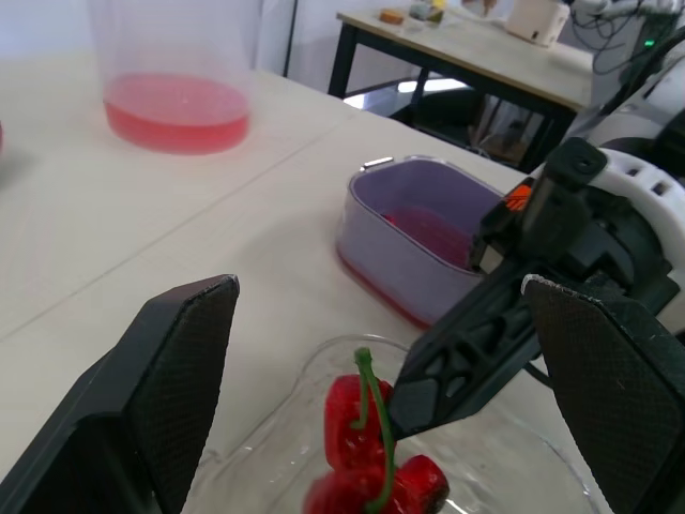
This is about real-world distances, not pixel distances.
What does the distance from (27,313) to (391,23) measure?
51.51 inches

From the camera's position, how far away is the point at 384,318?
13.28 inches

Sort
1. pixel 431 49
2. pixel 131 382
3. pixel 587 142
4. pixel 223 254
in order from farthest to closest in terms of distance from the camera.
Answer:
pixel 431 49 > pixel 223 254 > pixel 587 142 > pixel 131 382

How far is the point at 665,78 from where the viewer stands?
0.163 m

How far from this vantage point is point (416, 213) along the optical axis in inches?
17.16

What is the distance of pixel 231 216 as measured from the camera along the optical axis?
0.397 meters

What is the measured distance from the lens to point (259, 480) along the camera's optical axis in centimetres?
22.1

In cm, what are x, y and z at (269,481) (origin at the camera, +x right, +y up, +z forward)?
(-4.0, -11.9, 22.3)

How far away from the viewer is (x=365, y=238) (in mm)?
332

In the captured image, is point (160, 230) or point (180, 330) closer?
point (180, 330)

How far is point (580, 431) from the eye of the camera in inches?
3.13

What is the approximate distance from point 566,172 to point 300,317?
0.239 metres

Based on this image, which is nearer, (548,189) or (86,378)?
(86,378)

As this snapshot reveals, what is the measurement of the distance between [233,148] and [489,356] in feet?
1.467

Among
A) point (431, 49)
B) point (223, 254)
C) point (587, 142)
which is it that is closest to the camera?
point (587, 142)

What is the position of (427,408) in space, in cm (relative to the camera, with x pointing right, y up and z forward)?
(2.4, -4.4, 12.2)

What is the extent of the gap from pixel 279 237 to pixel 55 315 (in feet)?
0.602

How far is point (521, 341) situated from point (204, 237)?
0.306m

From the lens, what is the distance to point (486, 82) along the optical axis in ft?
3.747

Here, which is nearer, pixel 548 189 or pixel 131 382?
pixel 131 382

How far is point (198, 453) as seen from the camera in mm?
76

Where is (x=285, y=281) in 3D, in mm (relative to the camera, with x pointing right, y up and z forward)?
(-48, -19, 346)

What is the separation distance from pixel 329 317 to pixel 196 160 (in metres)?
0.256
